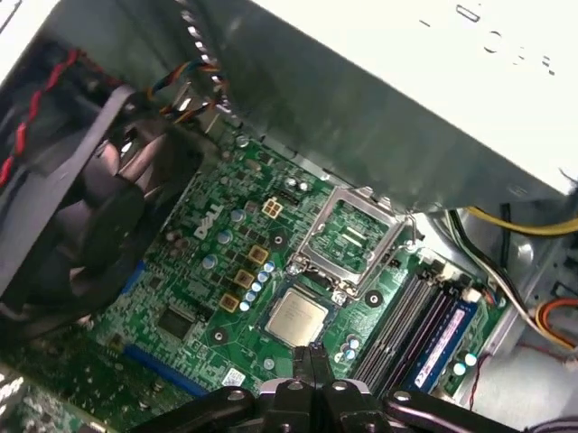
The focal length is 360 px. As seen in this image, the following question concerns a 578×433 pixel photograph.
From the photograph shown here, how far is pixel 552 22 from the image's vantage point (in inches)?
3.95

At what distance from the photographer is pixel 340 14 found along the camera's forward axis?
10.0 centimetres

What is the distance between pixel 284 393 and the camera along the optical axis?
0.101 m

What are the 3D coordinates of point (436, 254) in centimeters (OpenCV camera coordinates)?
(9.9, 2.3, 24.0)

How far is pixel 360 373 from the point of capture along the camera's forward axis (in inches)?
9.25

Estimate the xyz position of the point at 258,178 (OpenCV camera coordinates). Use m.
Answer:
(-0.021, -0.029, 0.241)

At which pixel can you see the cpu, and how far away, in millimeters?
[298, 316], 232 millimeters

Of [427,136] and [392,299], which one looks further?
[392,299]

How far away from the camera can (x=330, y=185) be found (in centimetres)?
24.2

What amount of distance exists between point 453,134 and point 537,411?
0.252 metres

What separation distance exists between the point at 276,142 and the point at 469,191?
0.476ft

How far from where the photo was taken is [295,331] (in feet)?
0.762

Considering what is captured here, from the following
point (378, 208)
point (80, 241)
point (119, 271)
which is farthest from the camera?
point (378, 208)

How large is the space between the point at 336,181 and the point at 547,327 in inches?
6.34

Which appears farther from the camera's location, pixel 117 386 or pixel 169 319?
pixel 169 319

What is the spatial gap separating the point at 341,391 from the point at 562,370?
0.238 m

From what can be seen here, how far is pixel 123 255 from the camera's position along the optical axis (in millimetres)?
180

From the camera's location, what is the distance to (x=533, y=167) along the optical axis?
0.100 meters
